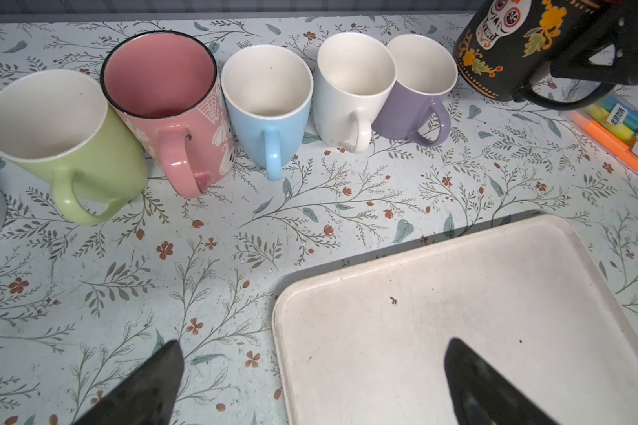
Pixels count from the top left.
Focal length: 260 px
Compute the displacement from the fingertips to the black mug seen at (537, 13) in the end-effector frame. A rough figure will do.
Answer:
Right by 20 cm, up by 12 cm, forward by 22 cm.
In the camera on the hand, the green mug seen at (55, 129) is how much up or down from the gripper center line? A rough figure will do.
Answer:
Up by 4 cm.
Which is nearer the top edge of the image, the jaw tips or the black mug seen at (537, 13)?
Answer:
The black mug seen at (537, 13).
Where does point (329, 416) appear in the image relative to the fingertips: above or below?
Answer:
Below.
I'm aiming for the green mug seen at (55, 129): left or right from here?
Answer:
Left.
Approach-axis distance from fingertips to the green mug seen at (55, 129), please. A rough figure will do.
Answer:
19 cm.
